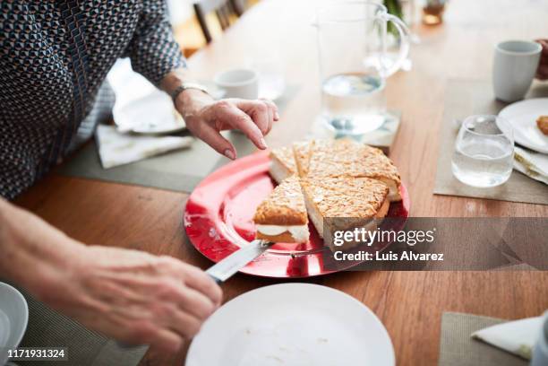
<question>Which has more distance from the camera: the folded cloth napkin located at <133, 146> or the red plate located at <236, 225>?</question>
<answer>the folded cloth napkin</answer>
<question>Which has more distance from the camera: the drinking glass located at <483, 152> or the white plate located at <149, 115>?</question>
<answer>the white plate</answer>
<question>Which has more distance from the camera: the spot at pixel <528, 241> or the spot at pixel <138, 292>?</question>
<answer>the spot at pixel <528, 241></answer>
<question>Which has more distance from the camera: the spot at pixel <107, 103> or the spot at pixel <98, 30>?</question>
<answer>the spot at pixel <107, 103></answer>
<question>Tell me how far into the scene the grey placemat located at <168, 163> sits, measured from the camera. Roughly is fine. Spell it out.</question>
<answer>one hundred twenty-nine centimetres</answer>
